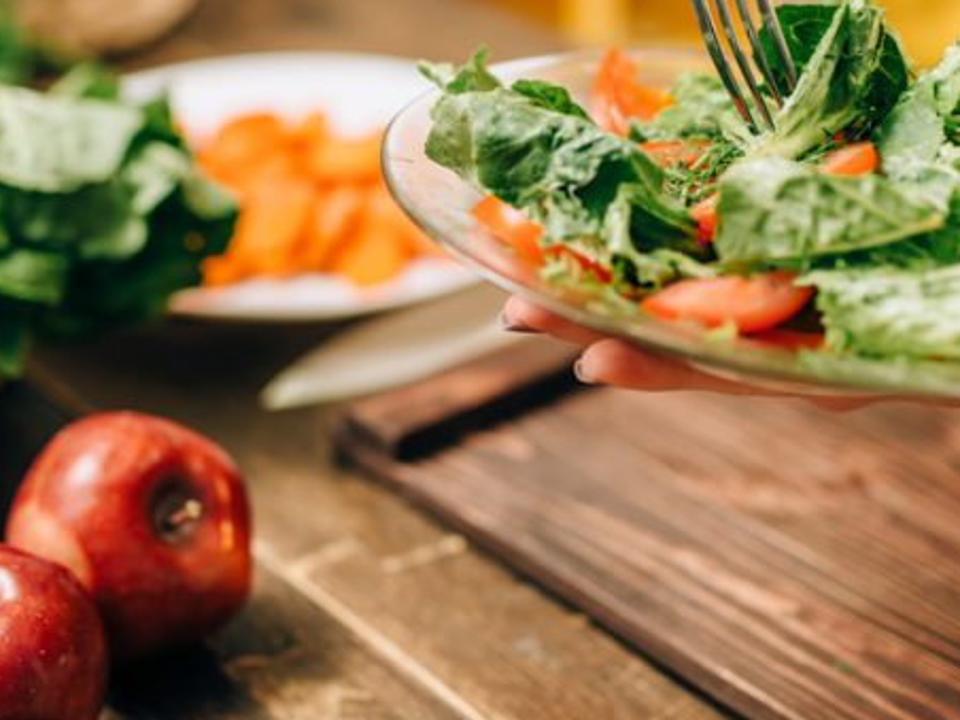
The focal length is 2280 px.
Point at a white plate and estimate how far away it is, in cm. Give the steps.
Location: (298, 96)
Endpoints: (264, 54), (347, 319)
Size in the image = √((347 - 264)² + (319 - 54)²) = 278 px
True size ≈ 12.9 cm
Depth = focal length · true size / size in the image = 2280 · 12.9 / 278 = 105.8 cm
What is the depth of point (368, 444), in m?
0.814
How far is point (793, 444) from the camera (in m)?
0.823
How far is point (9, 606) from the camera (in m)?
0.649
